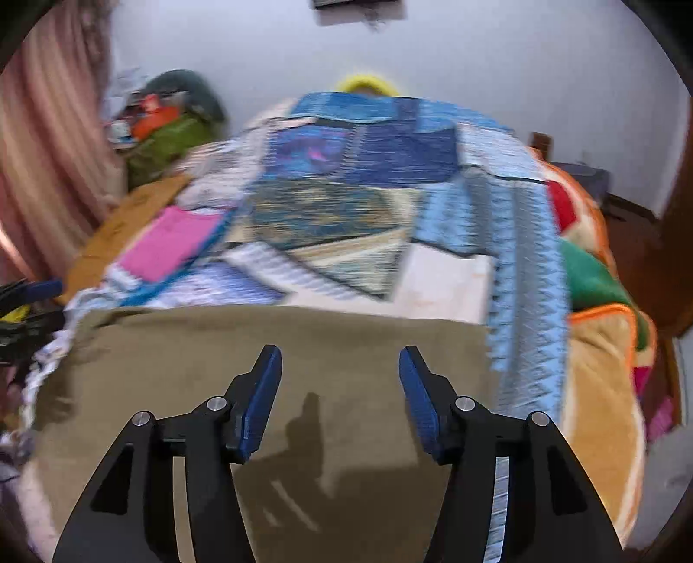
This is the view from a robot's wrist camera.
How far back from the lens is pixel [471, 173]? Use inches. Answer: Approx. 12.5 inches.
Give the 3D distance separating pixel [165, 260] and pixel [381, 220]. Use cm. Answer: Approx. 36.6 centimetres.
